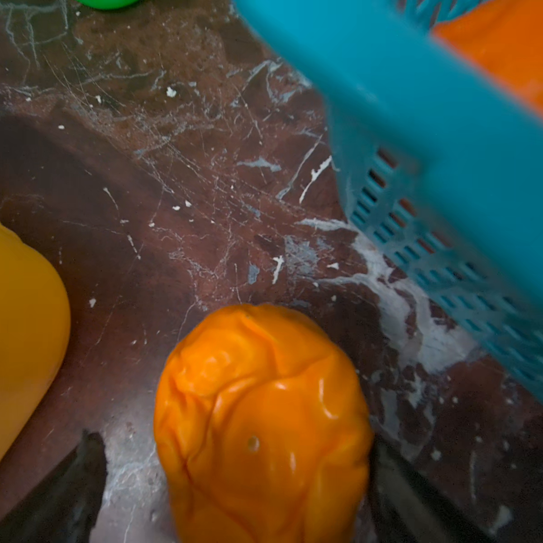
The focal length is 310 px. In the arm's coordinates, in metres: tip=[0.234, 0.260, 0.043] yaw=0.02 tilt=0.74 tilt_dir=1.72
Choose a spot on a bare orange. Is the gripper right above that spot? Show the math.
Bare orange: pixel (262, 412)
Where the gripper would land: (232, 447)
Gap right in the picture ≈ 0.010 m
Gap up in the picture ≈ 0.012 m
Picture right, in the arm's axes = (cos(yaw), sin(yaw)) = (cos(0.02), sin(0.02)) = (1.000, 0.020)
Picture up, in the arm's axes = (-sin(yaw), cos(yaw)) = (-0.020, 1.000)
Move = gap right × picture right + gap up × picture up = 0.010 × (1.000, 0.020) + 0.012 × (-0.020, 1.000) = (0.010, 0.012) m
New position = tip + move = (0.234, 0.260) + (0.010, 0.012) = (0.244, 0.272) m
Length of the move = √(0.010² + 0.012²) = 0.016 m
Lined up (within 0.02 m)? 0.016 < 0.02, so yes
